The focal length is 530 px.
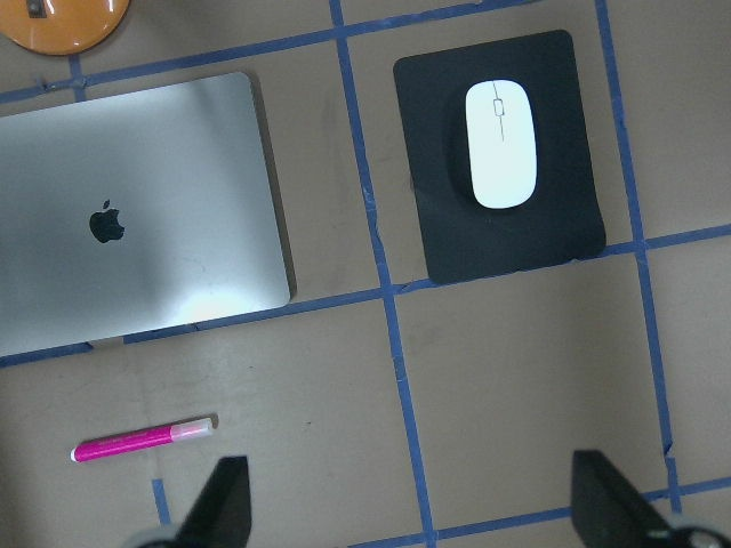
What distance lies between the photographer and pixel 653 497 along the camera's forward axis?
505 mm

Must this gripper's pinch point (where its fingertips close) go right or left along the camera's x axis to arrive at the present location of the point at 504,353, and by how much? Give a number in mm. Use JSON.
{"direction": "right", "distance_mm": 115}

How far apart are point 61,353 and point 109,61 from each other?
27.3 centimetres

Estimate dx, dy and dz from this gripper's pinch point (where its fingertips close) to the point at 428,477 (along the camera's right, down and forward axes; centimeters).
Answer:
(4.6, 13.5, 34.3)

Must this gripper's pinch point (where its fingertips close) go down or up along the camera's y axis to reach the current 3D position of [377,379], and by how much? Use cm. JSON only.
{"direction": "down", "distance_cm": 4.1}

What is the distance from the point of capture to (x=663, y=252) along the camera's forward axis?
1.611 feet

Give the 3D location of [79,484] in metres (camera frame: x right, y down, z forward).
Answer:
(-0.274, 0.200, 0.503)

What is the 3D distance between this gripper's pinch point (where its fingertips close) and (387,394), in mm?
343

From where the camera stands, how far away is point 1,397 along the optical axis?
0.50 m

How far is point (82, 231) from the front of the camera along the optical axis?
47.9cm

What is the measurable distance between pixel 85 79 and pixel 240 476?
0.47m

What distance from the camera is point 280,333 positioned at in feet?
1.62

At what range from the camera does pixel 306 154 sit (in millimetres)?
484

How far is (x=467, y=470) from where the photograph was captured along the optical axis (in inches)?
19.79

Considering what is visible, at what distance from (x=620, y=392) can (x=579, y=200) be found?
0.18 metres

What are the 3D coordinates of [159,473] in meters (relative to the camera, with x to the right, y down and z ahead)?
(-0.197, 0.189, 0.502)

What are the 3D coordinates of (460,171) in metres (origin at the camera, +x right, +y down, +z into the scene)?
(0.085, -0.093, 0.485)

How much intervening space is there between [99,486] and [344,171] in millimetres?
377

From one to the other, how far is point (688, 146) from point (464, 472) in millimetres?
366

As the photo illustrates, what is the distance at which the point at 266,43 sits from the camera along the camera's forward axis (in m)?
0.48

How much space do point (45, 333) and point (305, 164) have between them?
28.5cm

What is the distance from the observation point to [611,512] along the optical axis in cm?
12.1
